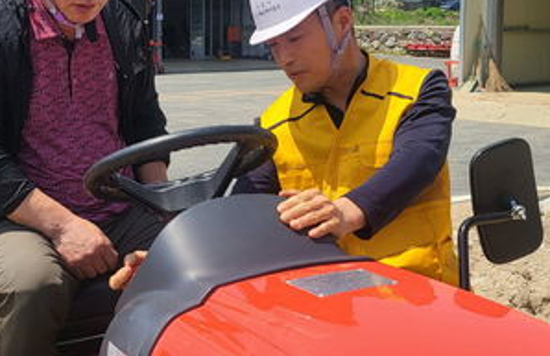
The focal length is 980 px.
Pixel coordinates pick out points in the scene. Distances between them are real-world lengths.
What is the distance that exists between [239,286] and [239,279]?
0.07 ft

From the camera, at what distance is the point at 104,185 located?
1.85 metres

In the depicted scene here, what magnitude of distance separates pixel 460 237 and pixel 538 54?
67.8 feet

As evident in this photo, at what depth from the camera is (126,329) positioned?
1.62 meters

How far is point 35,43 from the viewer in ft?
7.43

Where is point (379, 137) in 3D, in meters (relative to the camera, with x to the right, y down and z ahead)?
(0.25, -0.10, 2.42)

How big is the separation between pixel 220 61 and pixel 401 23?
18290 mm

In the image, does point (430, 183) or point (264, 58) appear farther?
point (264, 58)

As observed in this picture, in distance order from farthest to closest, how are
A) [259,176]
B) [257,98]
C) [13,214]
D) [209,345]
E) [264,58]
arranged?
[264,58], [257,98], [259,176], [13,214], [209,345]

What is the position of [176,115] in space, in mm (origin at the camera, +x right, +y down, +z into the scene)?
(-1471, -935, 14505)

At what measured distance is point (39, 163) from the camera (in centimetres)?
229

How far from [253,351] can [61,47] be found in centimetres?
116

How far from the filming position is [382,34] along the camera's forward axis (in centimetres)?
4150

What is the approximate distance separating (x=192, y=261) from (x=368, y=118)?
0.93 metres

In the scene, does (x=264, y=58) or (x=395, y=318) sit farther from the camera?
(x=264, y=58)

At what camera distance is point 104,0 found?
2.25m

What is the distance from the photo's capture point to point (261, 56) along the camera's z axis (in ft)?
112

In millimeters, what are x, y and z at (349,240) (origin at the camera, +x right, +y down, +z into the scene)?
(167, 142, 2285)

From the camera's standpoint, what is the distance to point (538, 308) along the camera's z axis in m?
5.02

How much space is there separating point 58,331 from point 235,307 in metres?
0.63

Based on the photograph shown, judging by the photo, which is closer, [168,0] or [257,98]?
[257,98]

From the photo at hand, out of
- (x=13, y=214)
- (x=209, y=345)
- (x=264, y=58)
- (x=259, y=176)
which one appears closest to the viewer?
(x=209, y=345)

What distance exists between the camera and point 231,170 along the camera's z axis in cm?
189
